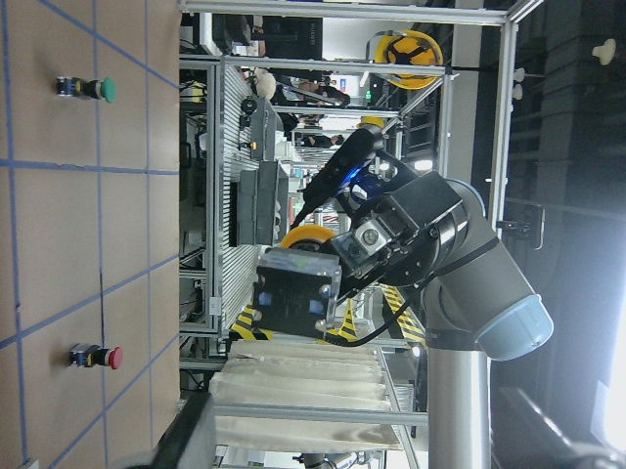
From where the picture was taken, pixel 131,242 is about 1005 mm away.
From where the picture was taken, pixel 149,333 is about 1137 mm away.
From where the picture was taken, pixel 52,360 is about 723 mm away.
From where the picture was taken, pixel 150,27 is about 1048 mm away.
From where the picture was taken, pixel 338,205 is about 442 mm away.
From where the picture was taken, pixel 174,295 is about 1330 mm away.
